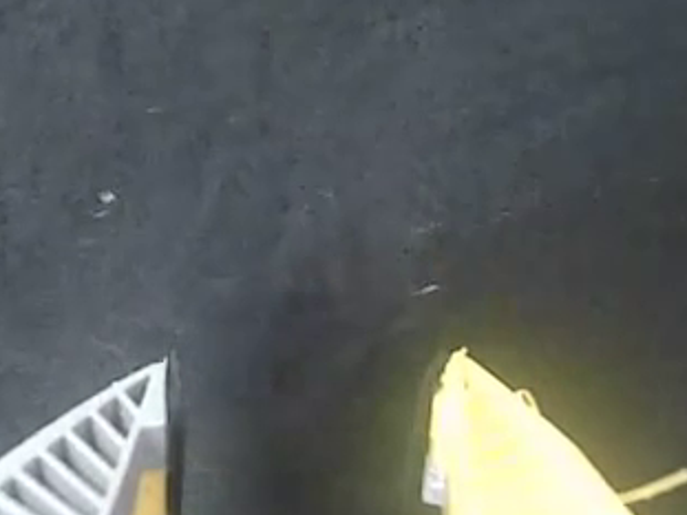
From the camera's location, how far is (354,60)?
0.454ft

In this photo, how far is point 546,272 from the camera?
137mm

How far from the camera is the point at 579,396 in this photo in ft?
0.449

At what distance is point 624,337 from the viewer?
0.137m

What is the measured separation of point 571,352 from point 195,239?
0.053 metres

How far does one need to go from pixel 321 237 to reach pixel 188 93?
27 mm

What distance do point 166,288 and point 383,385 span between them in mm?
33

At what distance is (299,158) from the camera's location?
0.453 feet

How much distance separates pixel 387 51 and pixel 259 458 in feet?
0.192

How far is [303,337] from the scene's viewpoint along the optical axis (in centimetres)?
13.7

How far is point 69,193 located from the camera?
0.454 feet

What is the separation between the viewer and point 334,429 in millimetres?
137

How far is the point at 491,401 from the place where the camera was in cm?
10.8

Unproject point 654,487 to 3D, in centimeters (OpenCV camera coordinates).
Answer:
(4.1, 3.0, 13.6)

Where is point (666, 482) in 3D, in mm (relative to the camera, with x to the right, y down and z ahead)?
(42, 30, 136)

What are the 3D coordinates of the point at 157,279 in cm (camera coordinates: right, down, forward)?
(-2.6, 0.3, 13.8)

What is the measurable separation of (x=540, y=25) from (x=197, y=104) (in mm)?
48
